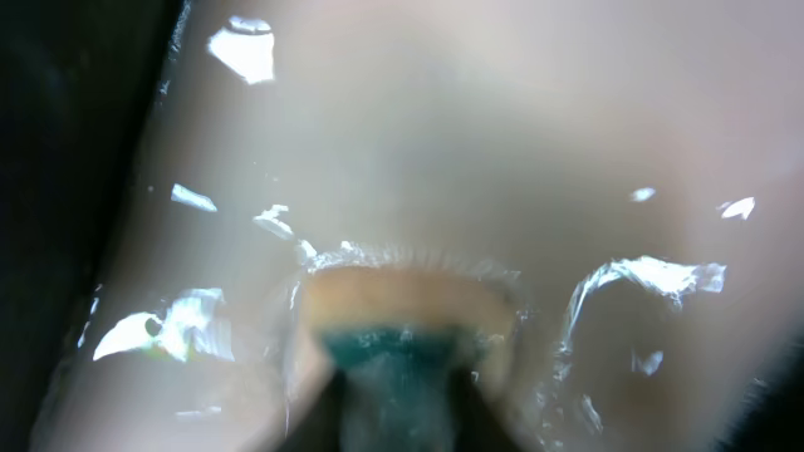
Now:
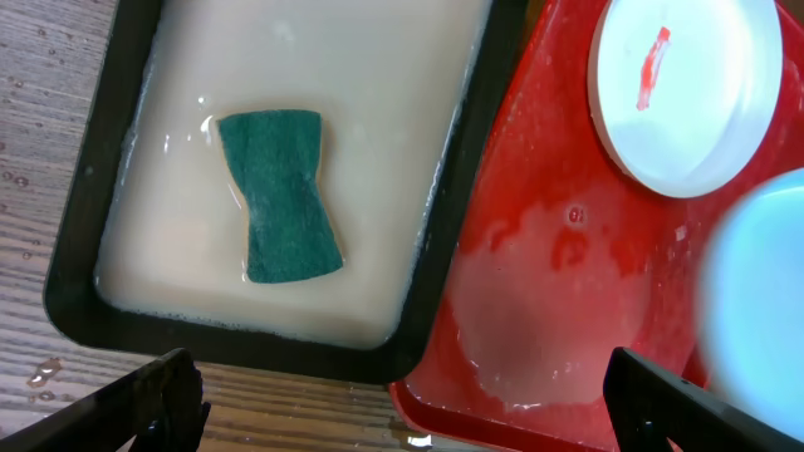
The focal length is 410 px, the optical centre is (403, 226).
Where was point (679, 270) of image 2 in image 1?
out of view
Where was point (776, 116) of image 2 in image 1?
out of view
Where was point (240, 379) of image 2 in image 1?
out of view
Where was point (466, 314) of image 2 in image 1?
out of view
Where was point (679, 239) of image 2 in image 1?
out of view
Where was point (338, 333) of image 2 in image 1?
out of view
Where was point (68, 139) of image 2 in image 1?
out of view
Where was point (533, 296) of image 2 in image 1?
out of view
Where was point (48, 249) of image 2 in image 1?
out of view
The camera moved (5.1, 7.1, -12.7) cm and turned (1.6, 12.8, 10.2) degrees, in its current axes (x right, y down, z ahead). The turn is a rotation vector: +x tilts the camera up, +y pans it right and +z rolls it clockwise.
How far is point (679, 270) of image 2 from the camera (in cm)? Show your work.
In image 1: out of view, so can't triangulate
Estimated depth ~ 35.0 cm
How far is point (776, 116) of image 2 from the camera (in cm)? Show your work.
In image 1: out of view, so can't triangulate
Estimated depth ~ 36.2 cm
